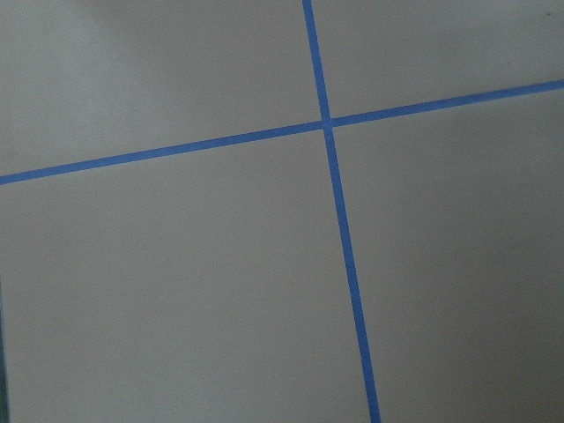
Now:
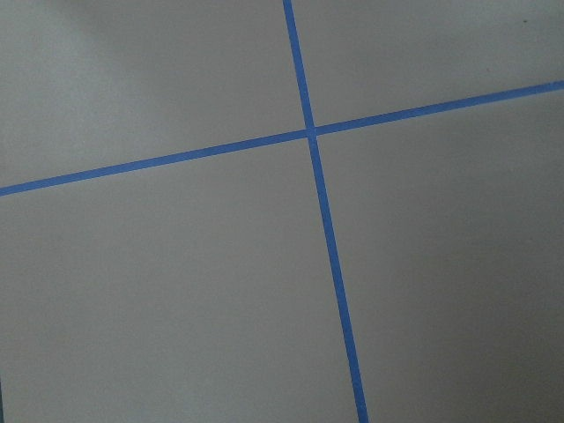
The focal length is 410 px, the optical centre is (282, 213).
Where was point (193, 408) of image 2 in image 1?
[201, 404]
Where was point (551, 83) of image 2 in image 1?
out of view
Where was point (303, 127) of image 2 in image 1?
[319, 118]
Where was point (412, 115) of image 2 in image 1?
[432, 108]
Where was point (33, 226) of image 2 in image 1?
[41, 214]
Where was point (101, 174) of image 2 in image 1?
[111, 162]
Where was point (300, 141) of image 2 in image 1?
[316, 132]
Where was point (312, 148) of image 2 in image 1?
[328, 140]
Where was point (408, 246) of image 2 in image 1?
[425, 242]
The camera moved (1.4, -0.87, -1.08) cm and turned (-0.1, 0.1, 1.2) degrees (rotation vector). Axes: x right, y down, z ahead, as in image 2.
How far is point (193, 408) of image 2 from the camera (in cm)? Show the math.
Match in image 1: (201, 404)
Lens distortion: small
Without the rotation = (201, 404) rotated by (0.1, -0.1, -1.2) degrees = (204, 405)
Shift in x = 204 - 193 = 11 px
Pixels from centre = 204 - 282 = -78 px
Depth = (focal length × move right - pixels from centre × move ahead) / shift = (410 × 1.4 - (-78) × (-1.08)) / 11 = (574 - 84.24) / 11 = 489.76 / 11 = 44.5 cm
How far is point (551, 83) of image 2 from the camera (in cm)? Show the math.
Match in image 1: out of view, so can't triangulate
Depth by eye ≈ 44.8 cm
